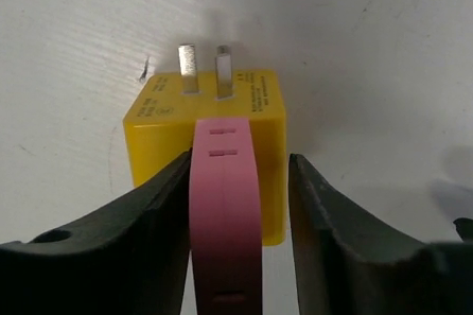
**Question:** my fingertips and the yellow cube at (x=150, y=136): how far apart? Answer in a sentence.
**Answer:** It's 3.4 centimetres.

